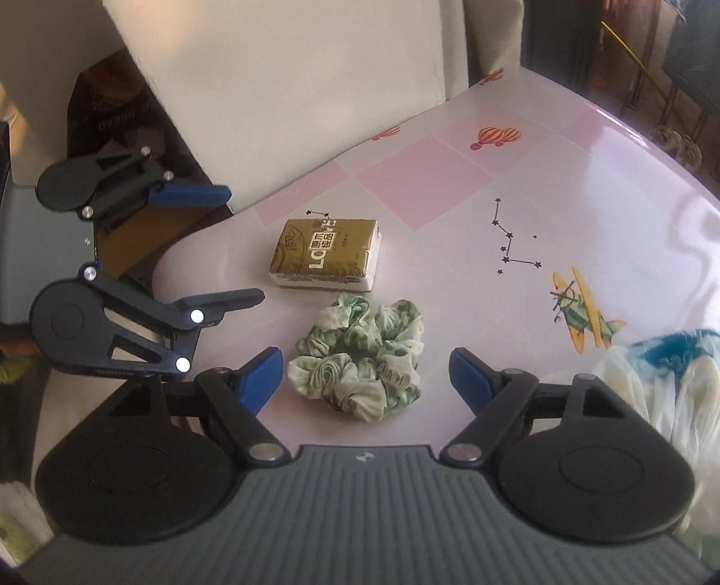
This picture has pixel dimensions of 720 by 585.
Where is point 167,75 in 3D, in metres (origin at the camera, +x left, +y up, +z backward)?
(0.161, 0.163, -0.200)

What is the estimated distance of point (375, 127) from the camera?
0.355 metres

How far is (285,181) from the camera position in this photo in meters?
0.349

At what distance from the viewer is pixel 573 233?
0.241 metres

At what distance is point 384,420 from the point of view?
0.651 feet

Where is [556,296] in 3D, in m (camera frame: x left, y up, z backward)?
(-0.140, -0.015, -0.218)

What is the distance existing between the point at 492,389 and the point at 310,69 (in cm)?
30.0

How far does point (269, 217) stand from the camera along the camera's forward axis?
1.048ft

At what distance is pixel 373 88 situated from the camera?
0.315m

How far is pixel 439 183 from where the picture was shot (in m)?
0.298

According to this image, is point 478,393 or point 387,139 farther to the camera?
point 387,139

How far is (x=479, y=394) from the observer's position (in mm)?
99

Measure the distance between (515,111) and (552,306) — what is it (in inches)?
9.79

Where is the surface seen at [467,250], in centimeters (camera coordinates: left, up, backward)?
(-7.9, 2.0, -25.5)

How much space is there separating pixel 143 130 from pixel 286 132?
36.5cm

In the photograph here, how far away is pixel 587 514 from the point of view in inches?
1.37

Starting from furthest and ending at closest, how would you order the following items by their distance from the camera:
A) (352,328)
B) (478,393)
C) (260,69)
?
(260,69) → (352,328) → (478,393)

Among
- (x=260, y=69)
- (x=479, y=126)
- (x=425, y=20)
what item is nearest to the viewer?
(x=260, y=69)

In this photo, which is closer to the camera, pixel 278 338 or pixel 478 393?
pixel 478 393

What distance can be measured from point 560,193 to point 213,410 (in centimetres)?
30.9

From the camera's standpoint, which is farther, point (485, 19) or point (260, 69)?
point (485, 19)

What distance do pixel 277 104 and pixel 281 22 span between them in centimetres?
8.2

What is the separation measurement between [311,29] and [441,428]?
1.081 ft
